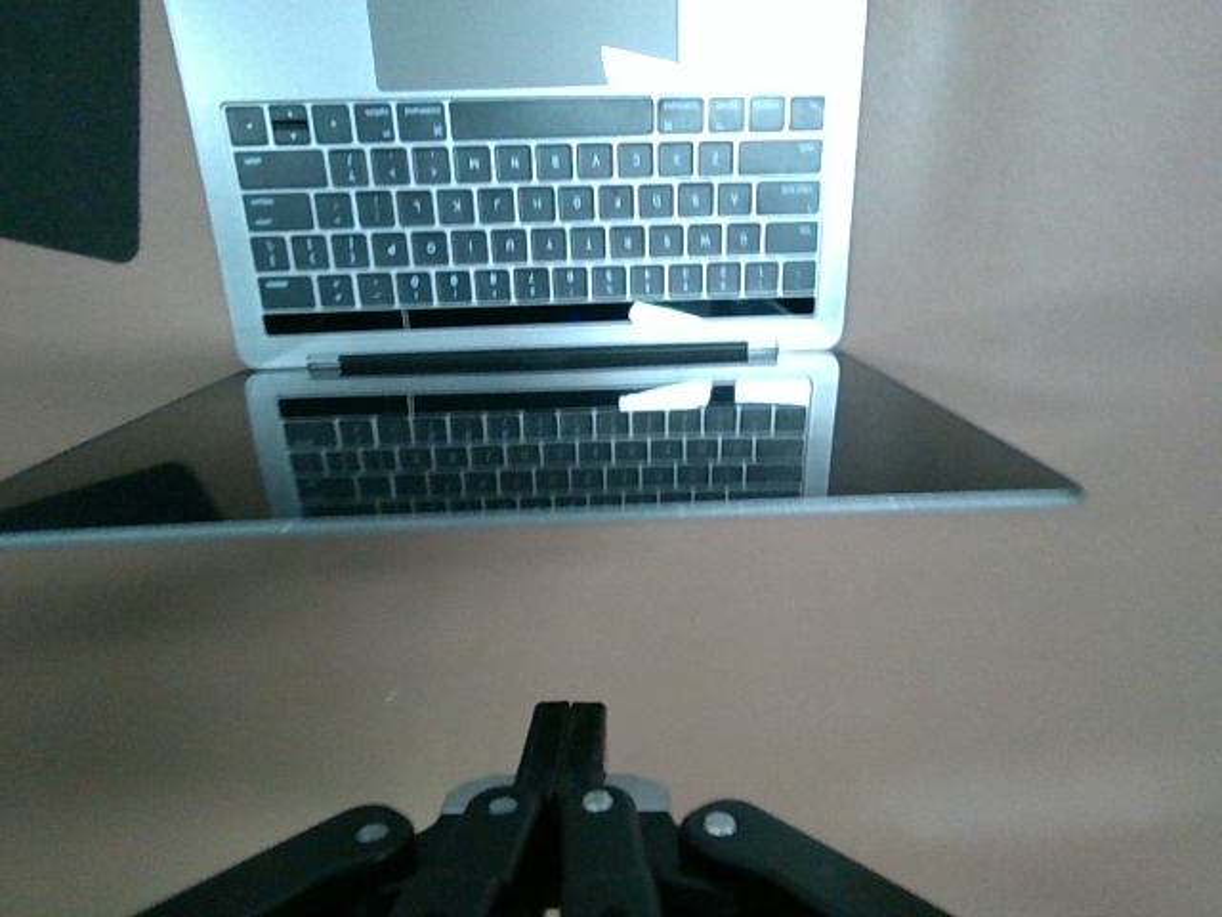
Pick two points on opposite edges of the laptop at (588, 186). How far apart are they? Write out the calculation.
True size ≈ 30.5 cm
Edges: (205, 186), (852, 186)
Size in pixels = 852 − 205 = 647 px
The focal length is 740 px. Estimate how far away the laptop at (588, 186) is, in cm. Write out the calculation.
Distance = focal length × true size / size in pixels = 740 × 30.5 / 647 = 34.9 cm
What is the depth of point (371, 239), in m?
0.350
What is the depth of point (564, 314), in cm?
36.8
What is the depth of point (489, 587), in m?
0.422
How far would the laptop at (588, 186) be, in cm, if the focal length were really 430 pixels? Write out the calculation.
Distance = focal length × true size / size in pixels = 430 × 30.5 / 647 = 20.3 cm
